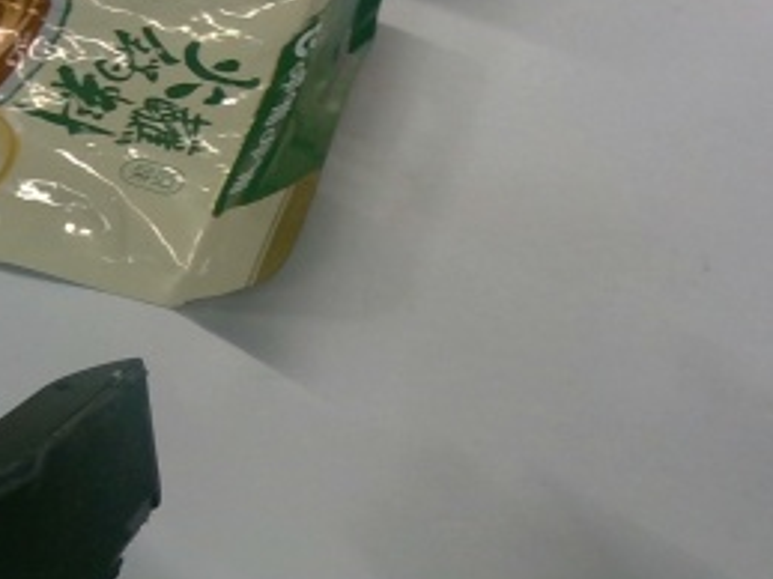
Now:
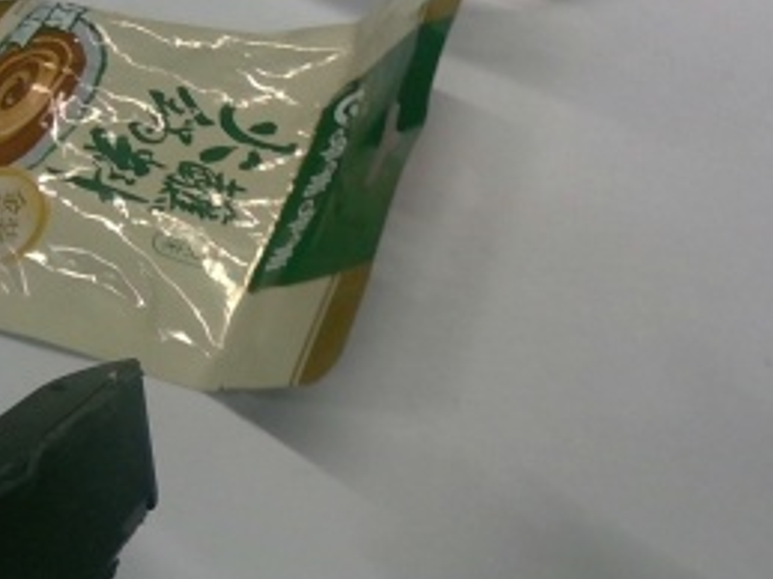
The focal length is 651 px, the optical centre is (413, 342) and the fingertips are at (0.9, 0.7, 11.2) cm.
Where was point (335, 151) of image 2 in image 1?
[295, 82]
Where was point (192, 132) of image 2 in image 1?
[157, 70]
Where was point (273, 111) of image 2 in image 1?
[236, 49]
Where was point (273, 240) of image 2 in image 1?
[235, 167]
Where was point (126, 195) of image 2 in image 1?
[94, 129]
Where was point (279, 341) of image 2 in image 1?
[237, 254]
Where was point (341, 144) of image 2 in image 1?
[301, 75]
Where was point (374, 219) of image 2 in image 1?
[322, 139]
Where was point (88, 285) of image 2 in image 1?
[58, 213]
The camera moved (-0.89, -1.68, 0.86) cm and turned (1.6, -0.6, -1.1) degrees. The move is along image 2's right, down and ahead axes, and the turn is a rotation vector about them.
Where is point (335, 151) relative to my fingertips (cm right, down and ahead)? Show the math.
Same point in image 1: (295, 82)
Lens distortion: small
With the camera's turn undone = (295, 82) rotated by (-1.6, 0.6, 1.1) degrees = (308, 101)
Parallax in y = 101 − 151 = -50 px
Pixels from centre = 101 − 342 = -241 px
Depth = (focal length × move down − pixels from centre × move ahead) ÷ parallax = (651 × (-1.68) − (-241) × 0.86) ÷ (-50) = (-1093.68 − (-207.26)) ÷ (-50) = -886.42 ÷ (-50) = 17.7 cm
Right of the camera = (x − centre x) × depth ÷ focal length = (335 − 413) × 17.7 ÷ 651 = -2.1 cm
Down from the camera = (y − centre y) × depth ÷ focal length = (151 − 342) × 17.7 ÷ 651 = -5.2 cm
Offset = (right, down, depth) − fingertips = (-2.1, -5.2, 17.7) − (0.9, 0.7, 11.2) = (-3.0, -5.9, 6.5) cm
Between the fingers? no
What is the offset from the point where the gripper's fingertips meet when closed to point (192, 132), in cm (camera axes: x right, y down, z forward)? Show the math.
Same point in image 1: (157, 70)
Lens distortion: small
With the camera's turn undone = (157, 70) rotated by (-1.6, 0.6, 1.1) degrees = (173, 87)
Parallax in y = 87 − 132 = -45 px
Pixels from centre = 87 − 342 = -255 px
Depth = (focal length × move down − pixels from centre × move ahead) ÷ parallax = (651 × (-1.68) − (-255) × 0.86) ÷ (-45) = (-1093.68 − (-219.3)) ÷ (-45) = -874.38 ÷ (-45) = 19.4 cm
Right of the camera = (x − centre x) × depth ÷ focal length = (192 − 413) × 19.4 ÷ 651 = -6.6 cm
Down from the camera = (y − centre y) × depth ÷ focal length = (132 − 342) × 19.4 ÷ 651 = -6.3 cm
Offset = (right, down, depth) − fingertips = (-6.6, -6.3, 19.4) − (0.9, 0.7, 11.2) = (-7.5, -7.0, 8.2) cm
Between the fingers? no
